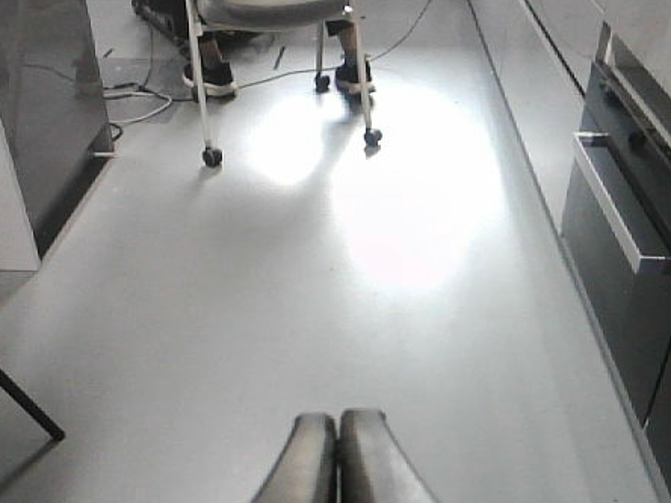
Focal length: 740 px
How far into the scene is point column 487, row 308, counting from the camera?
165.0 centimeters

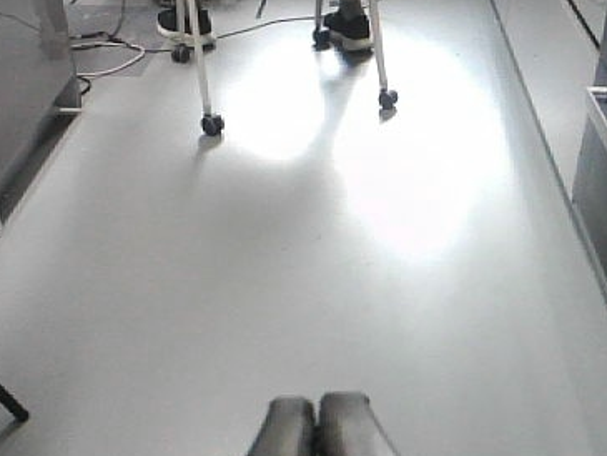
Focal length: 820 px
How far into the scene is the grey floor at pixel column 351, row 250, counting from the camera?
175.4 centimeters

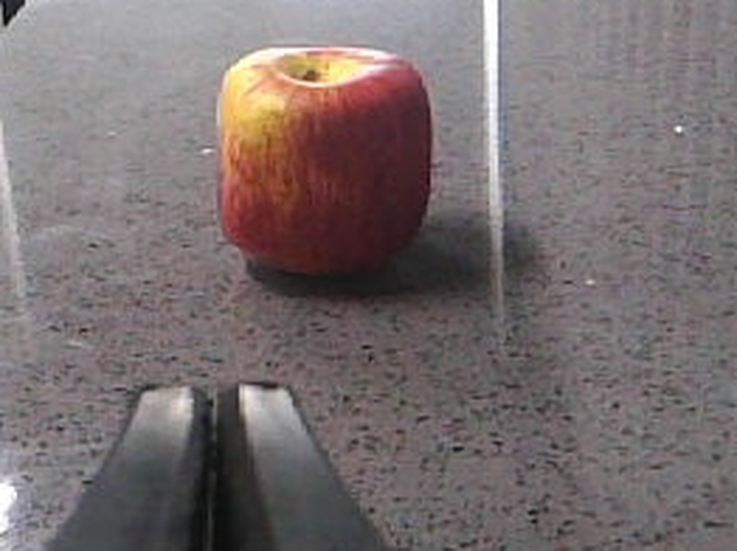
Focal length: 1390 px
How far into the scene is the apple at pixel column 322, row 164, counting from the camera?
40.0 centimeters

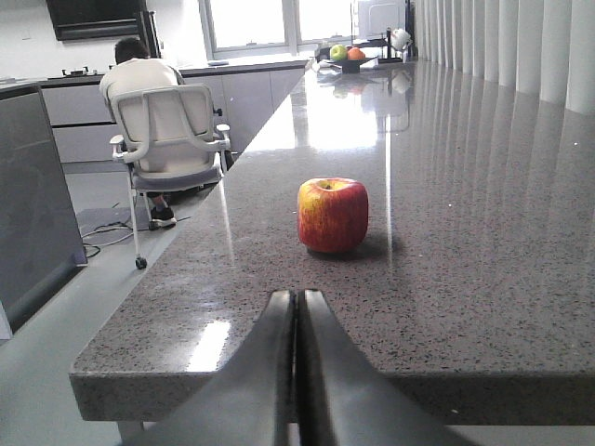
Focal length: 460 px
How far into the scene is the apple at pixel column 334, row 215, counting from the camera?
40.0 centimeters

